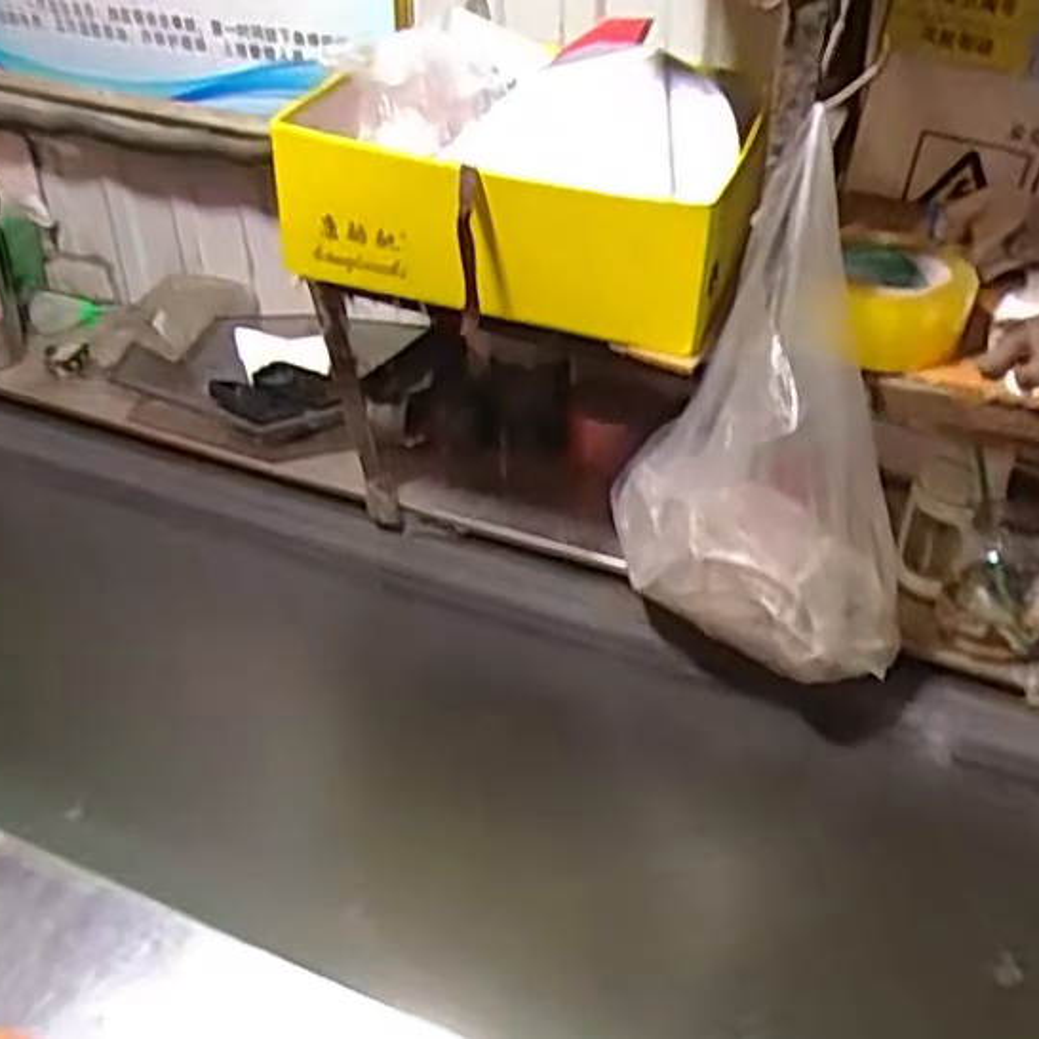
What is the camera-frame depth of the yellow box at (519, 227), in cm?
89.6
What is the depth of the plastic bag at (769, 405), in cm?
83.8
